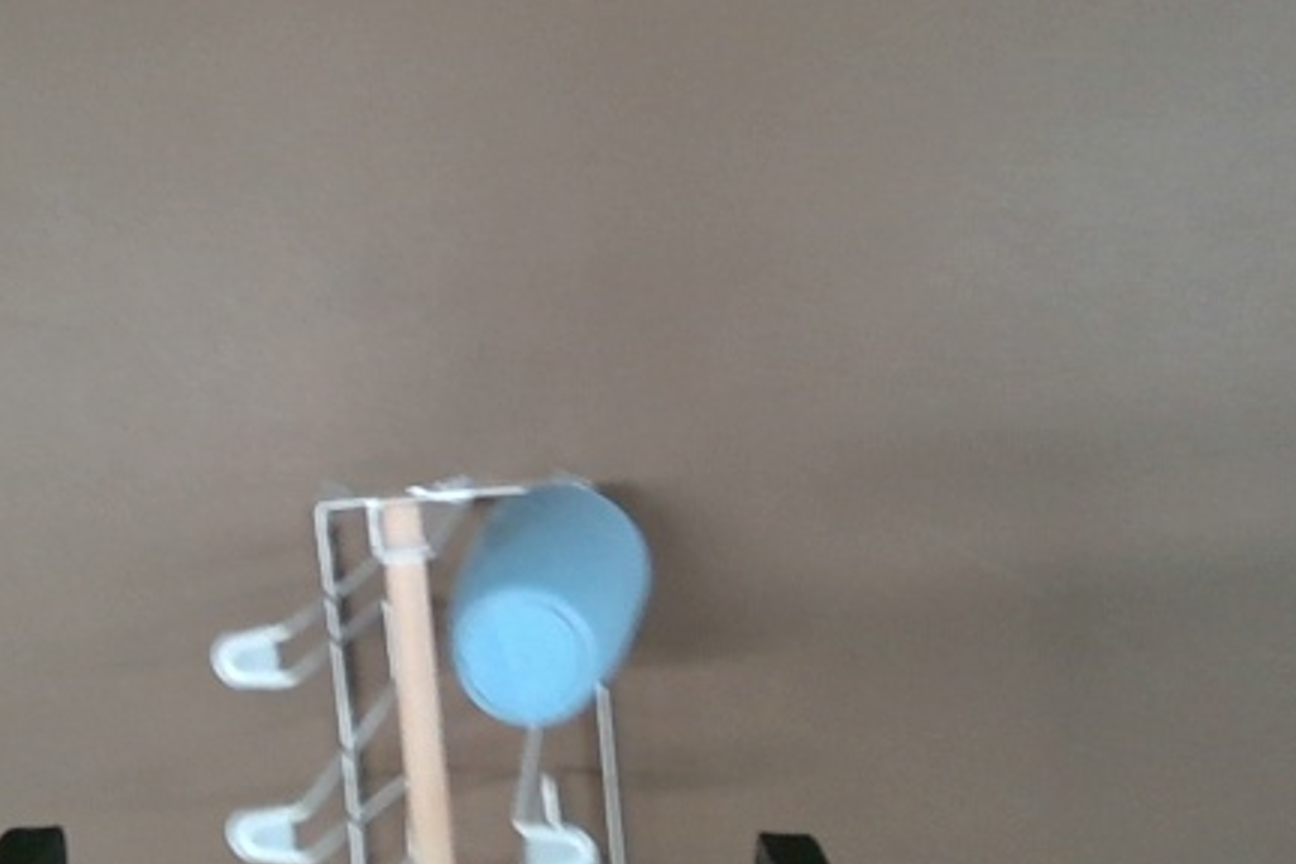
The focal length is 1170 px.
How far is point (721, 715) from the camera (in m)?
0.566
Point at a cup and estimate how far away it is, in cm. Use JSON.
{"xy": [550, 601], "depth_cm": 40.0}
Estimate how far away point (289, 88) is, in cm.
56.3
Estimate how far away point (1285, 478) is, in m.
0.536
